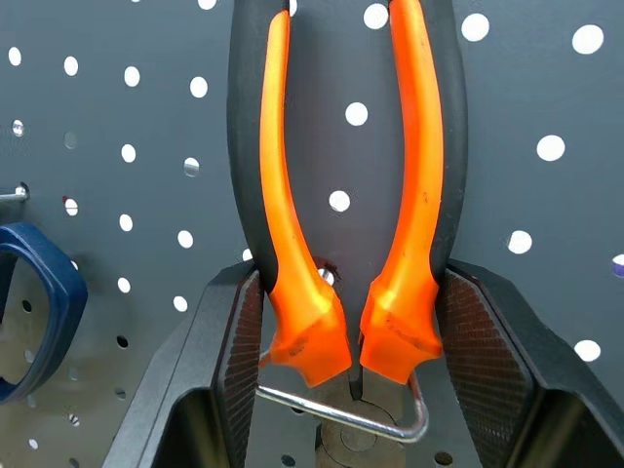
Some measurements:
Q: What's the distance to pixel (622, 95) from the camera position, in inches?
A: 3.4 in
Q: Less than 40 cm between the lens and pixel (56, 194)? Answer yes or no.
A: yes
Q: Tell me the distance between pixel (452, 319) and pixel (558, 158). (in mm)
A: 48 mm
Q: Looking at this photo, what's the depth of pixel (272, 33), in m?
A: 0.081 m
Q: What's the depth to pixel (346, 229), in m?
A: 0.110 m
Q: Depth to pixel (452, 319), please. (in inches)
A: 3.3 in
